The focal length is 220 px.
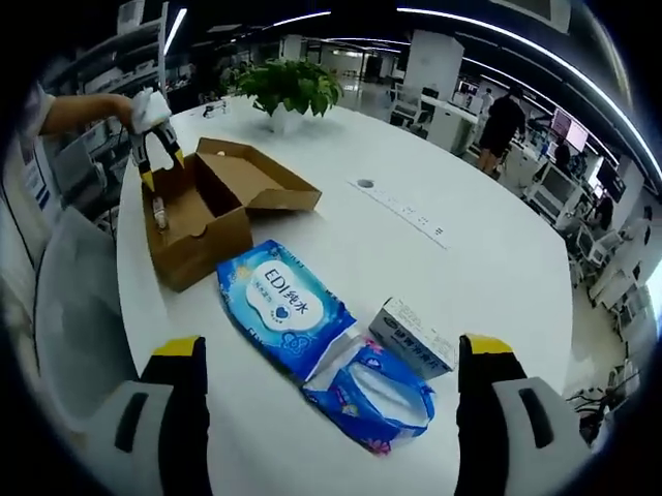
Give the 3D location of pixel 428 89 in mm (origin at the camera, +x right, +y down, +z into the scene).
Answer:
(2251, -3604, 3757)

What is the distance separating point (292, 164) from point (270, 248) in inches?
13.30

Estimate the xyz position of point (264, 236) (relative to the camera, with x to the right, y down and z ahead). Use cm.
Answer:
(-12.1, -1.4, 37.7)

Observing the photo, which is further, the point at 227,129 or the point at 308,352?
the point at 227,129

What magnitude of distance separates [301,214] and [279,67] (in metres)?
0.530

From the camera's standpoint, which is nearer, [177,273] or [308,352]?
[308,352]

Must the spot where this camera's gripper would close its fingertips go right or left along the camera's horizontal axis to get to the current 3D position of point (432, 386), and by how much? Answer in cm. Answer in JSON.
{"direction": "right", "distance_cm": 12.3}

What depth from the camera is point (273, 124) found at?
0.717 meters

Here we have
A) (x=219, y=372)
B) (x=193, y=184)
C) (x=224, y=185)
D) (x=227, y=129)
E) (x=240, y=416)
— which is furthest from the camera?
(x=227, y=129)

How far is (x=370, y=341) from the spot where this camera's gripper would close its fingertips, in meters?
0.125

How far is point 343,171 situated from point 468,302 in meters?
0.434

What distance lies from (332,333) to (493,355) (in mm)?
189

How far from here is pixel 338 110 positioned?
1.083 m

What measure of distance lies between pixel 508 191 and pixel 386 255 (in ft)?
2.405

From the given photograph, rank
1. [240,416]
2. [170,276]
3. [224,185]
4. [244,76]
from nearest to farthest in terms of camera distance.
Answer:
[240,416] < [170,276] < [224,185] < [244,76]

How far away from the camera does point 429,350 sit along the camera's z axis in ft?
0.665

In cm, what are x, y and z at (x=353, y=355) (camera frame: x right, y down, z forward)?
(2.3, 11.9, 20.9)

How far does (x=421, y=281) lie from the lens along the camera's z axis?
0.341m

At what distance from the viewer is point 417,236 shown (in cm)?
41.4

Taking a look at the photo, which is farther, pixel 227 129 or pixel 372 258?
pixel 227 129

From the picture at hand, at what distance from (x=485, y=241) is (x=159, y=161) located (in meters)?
1.062

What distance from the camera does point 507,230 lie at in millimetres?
474

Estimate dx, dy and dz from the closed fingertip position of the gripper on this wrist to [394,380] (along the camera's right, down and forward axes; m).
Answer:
(0.052, 0.083, 0.054)

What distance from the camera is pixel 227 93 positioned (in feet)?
13.502

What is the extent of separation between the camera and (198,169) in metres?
0.437

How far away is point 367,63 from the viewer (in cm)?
430.7

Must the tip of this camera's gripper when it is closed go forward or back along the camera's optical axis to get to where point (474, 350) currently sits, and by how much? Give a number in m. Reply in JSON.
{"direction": "back", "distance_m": 0.052}
